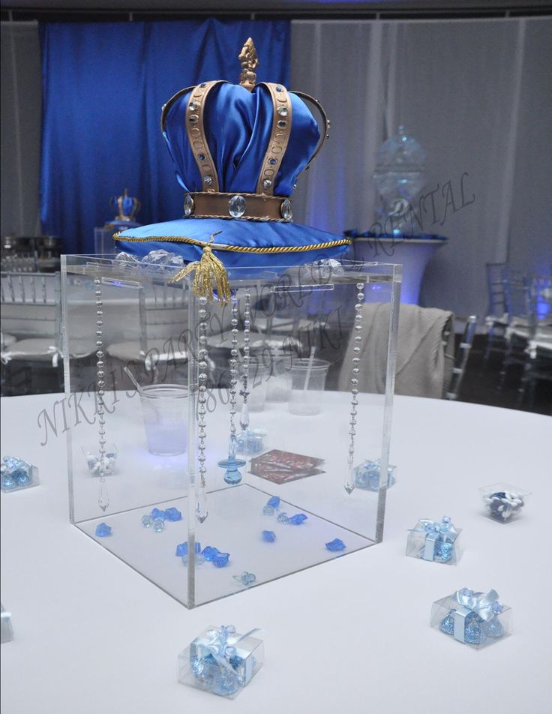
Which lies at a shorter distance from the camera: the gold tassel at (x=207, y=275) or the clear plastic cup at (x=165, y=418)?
gold tassel
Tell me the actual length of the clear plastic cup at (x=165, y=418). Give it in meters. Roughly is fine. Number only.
0.1
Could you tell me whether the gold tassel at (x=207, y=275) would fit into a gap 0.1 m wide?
yes
